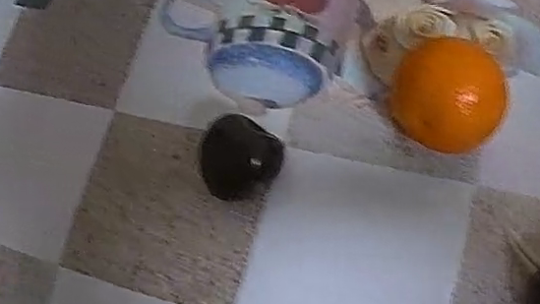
<question>If the orange at column 447, row 91 were moved to the other side of the dark fruit at column 239, row 153, which way would it travel in the picture, left or right?</question>
<answer>left</answer>
<question>In the camera image, which way should you not move to go from the orange at column 447, row 91 toward the dark fruit at column 239, row 153, left or right?</question>
<answer>right</answer>
